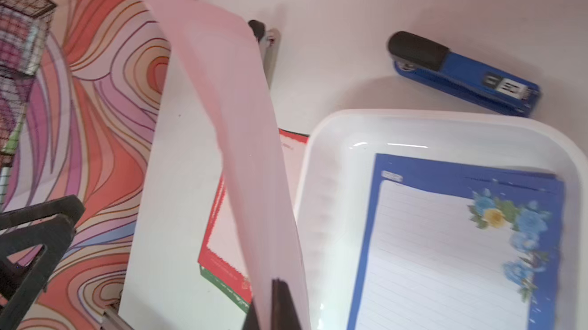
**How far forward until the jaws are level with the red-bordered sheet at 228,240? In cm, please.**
I'd say 31.7 cm.

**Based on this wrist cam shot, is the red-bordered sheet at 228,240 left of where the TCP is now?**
Yes

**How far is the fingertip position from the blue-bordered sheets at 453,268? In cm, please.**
It measures 30.0 cm.

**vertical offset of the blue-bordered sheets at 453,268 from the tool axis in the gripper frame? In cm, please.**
It's 17.6 cm down.

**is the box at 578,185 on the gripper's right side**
Yes

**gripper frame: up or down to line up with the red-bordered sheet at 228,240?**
You'd move down.

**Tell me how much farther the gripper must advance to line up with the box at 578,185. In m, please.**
Something like 0.131 m.

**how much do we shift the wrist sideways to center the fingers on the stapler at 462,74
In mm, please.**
192 mm to the right, approximately.

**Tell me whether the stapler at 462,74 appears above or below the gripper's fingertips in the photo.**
In the photo, the stapler at 462,74 is above the gripper's fingertips.

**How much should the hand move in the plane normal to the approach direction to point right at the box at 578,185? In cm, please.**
Shift 23.5 cm to the right and 5.5 cm down.

